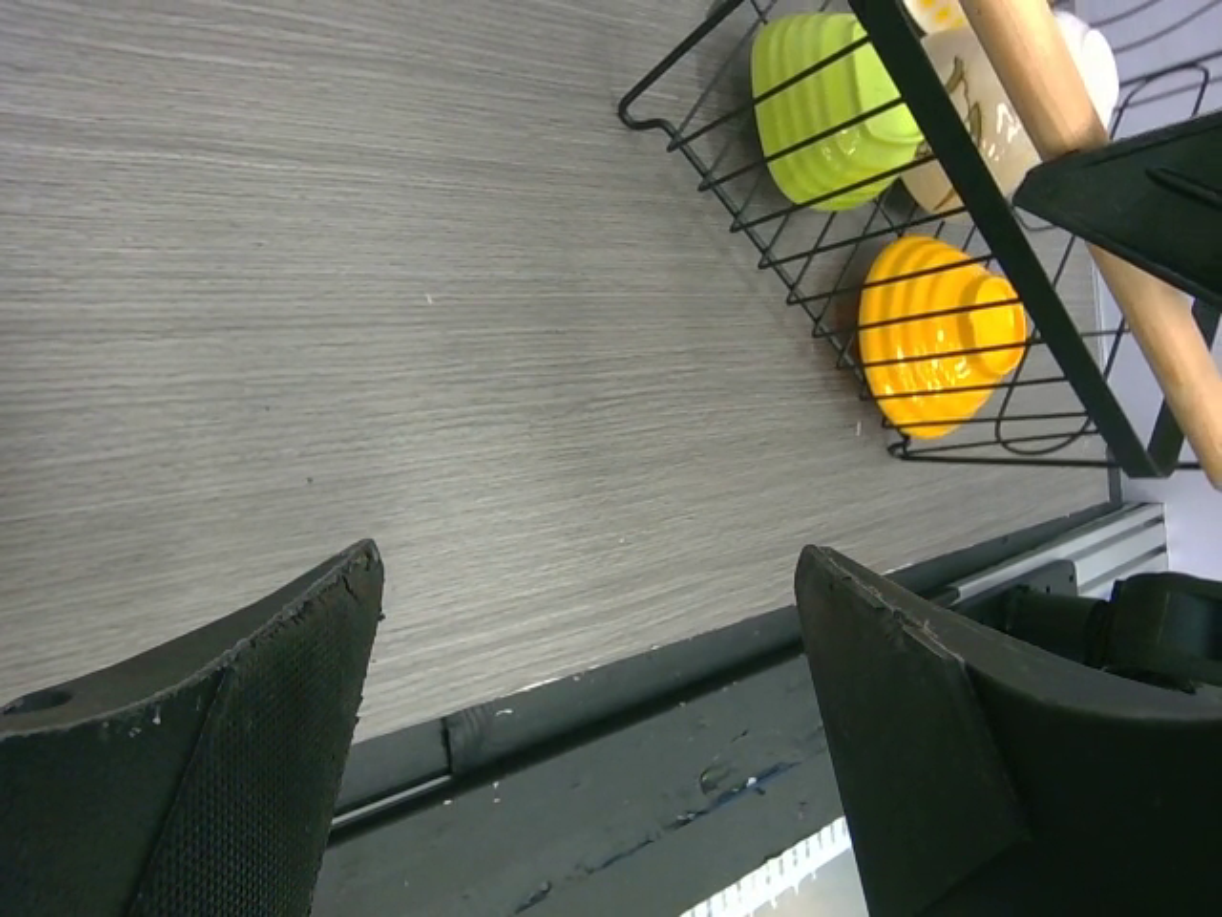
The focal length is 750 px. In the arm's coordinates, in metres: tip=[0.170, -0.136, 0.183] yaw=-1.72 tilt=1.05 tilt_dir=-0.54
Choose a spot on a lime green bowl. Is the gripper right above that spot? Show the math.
Lime green bowl: at (854, 85)
Spot straight below the gripper: (351, 527)
Offset right in the image ≈ 0.203 m
Offset up in the image ≈ 0.204 m
Image right, in the arm's axes = (cos(yaw), sin(yaw)) = (cos(-1.72), sin(-1.72)) = (-0.149, -0.989)
Image up, in the arm's axes = (-sin(yaw), cos(yaw)) = (0.989, -0.149)
Move = offset right * image right + offset up * image up = 0.203 * (-0.149, -0.989) + 0.204 * (0.989, -0.149) = (0.172, -0.231) m
Goal = tip + move = (0.170, -0.136) + (0.172, -0.231) = (0.342, -0.367) m
Length of the move = sqrt(0.172^2 + (-0.231)^2) = 0.288 m
Lined up (within 0.02 m)? 0.288 >= 0.02, so no
